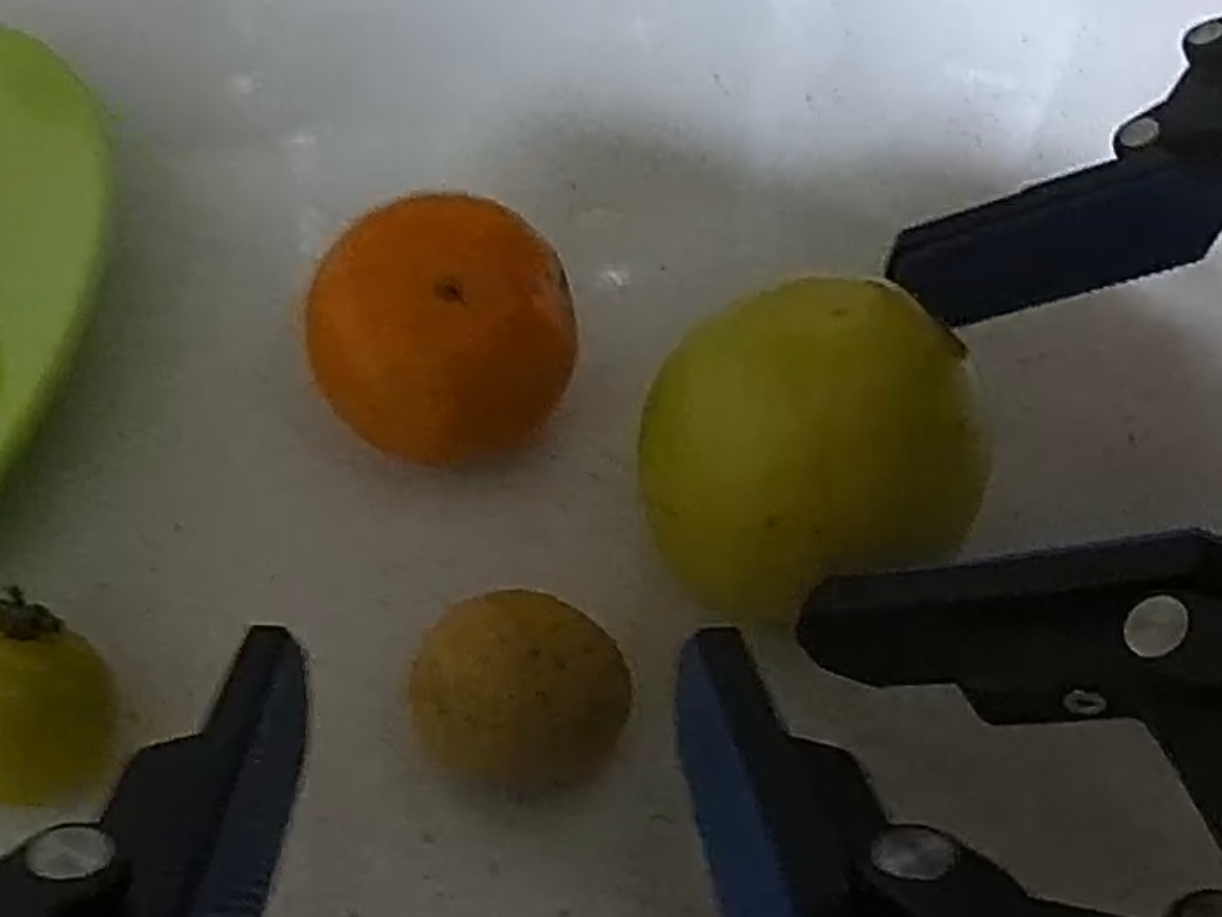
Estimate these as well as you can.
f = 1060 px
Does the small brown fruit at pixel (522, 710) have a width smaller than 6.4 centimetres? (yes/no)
yes

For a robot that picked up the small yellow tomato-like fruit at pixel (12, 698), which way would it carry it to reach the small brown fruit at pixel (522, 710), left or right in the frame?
right

